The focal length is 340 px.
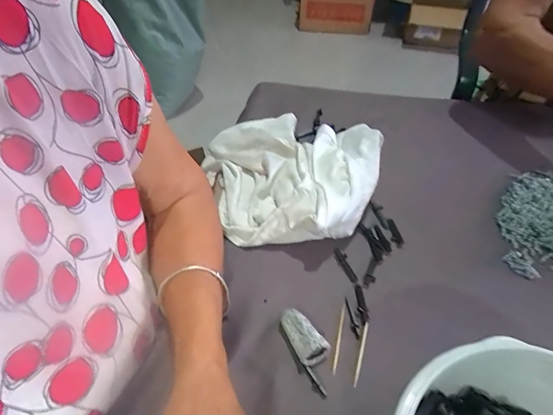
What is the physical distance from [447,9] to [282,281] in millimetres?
1709

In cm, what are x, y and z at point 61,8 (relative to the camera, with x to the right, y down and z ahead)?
(-11.3, -10.4, 18.0)

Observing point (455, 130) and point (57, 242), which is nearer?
point (57, 242)

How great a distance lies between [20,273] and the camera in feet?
0.568

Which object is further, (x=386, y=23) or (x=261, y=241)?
(x=386, y=23)

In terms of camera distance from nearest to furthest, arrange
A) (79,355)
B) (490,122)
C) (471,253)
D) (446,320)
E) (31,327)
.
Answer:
(31,327) < (79,355) < (446,320) < (471,253) < (490,122)

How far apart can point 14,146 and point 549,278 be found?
423 mm

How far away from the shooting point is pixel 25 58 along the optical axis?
0.567 ft

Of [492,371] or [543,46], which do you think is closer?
[492,371]

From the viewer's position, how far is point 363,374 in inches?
10.60

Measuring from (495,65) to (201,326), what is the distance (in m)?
0.480

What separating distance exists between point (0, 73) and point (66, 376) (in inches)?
6.79

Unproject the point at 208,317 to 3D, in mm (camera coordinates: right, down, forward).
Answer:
(-50, 80, 251)

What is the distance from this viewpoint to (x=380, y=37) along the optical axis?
2.045 metres

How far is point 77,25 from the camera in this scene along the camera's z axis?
190 mm

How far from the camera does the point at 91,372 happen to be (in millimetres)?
221

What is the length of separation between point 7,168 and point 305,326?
0.224 metres

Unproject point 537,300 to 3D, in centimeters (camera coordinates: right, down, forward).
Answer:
(22.6, 8.0, 29.7)

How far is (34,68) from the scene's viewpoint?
17.8 centimetres

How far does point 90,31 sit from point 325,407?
0.961 feet

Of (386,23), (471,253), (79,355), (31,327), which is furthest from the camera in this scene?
(386,23)

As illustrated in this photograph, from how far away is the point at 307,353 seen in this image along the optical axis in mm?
269

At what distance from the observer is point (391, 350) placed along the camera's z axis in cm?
28.7
